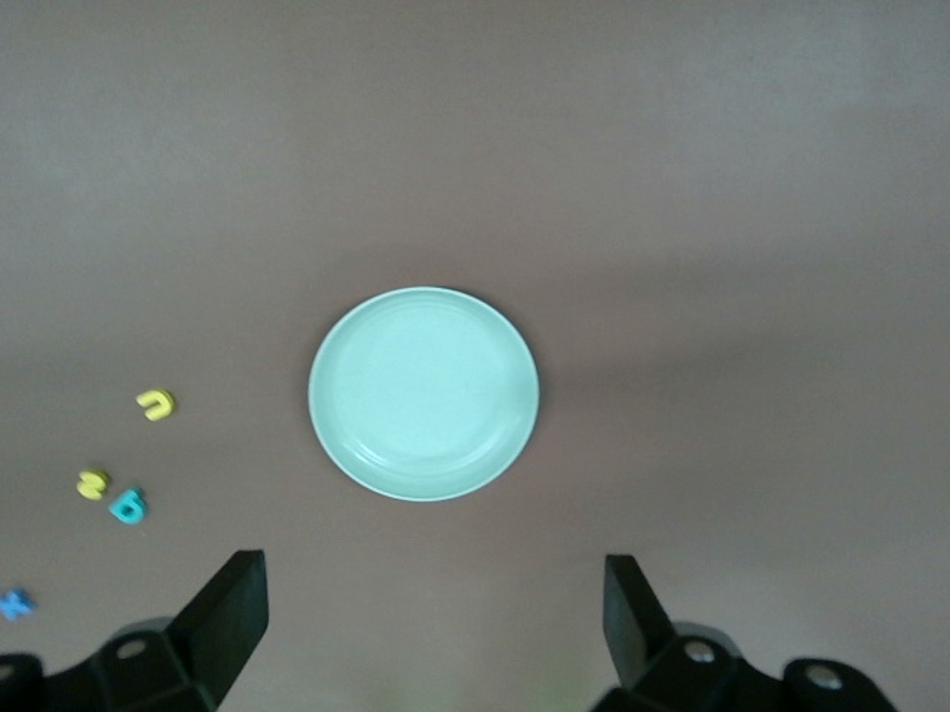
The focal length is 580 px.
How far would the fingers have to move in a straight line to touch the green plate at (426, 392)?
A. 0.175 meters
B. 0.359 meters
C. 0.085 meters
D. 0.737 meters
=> B
